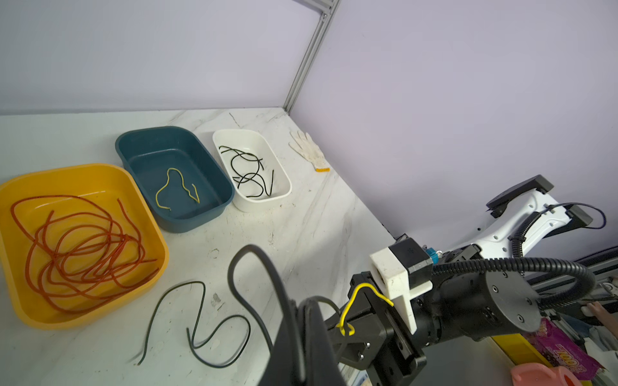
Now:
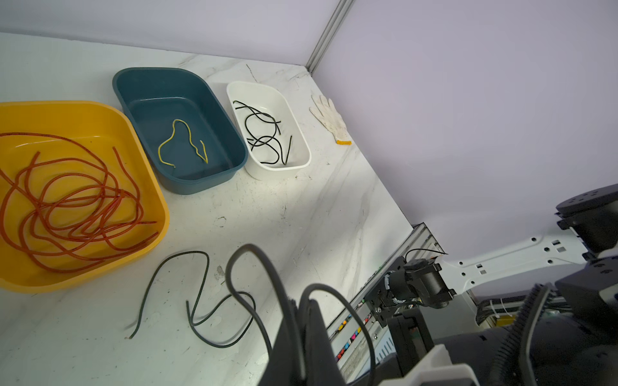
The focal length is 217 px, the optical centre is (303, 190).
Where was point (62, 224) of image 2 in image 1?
[75, 269]
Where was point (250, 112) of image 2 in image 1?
[235, 154]
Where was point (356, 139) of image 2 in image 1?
[334, 164]
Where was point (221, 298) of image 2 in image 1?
[218, 323]
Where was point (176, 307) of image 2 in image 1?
[178, 335]
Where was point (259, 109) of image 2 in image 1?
[243, 150]
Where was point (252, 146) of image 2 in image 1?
[238, 183]
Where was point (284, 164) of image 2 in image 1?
[268, 195]
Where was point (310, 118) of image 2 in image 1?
[290, 152]
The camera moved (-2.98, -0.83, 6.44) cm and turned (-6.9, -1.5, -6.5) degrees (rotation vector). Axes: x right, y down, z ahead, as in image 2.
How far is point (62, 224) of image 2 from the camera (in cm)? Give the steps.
In image 1: (75, 269)
Lens distortion: small
Without the rotation = (75, 269) rotated by (6.9, 1.5, 6.5) degrees = (87, 215)
Parallax in x = 87 - 62 = 25 px
Pixels from centre = 87 - 303 = -216 px
Depth = (focal length * move right - pixels from centre * move ahead) / parallax = (217 * (-2.98) - (-216) * 6.44) / 25 = (-646.66 - (-1391.04)) / 25 = 744.38 / 25 = 29.8 cm
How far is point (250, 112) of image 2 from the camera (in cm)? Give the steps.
In image 1: (235, 154)
Lens distortion: small
Without the rotation = (235, 154) rotated by (6.9, 1.5, 6.5) degrees = (245, 119)
Parallax in y = 119 - 112 = 7 px, too small to triangulate
Estimated depth ~ 58.1 cm
